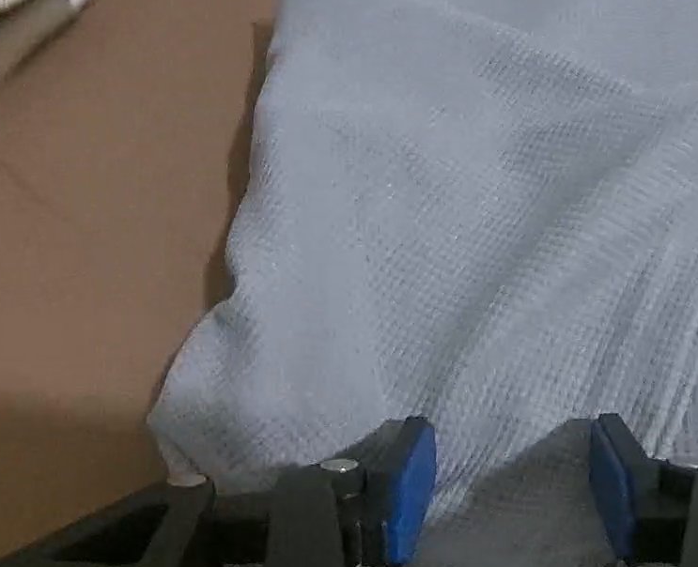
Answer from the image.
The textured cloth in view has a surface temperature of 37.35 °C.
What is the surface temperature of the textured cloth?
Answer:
The textured cloth's surface temperature is 37.35 °C.
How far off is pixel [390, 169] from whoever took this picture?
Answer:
As far as I can tell, pixel [390, 169] is 20.2 cm from the camera.
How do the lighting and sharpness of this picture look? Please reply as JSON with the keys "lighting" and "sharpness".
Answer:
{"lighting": "dim", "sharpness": "slightly soft"}
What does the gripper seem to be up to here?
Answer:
Handling a piece of fabric
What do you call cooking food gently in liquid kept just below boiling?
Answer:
Simmering
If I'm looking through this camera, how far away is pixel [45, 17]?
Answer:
Along the camera's viewing axis, pixel [45, 17] is 32.4 cm out.
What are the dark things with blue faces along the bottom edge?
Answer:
They are the fingers of a gripper, with blue pads on their inner faces.
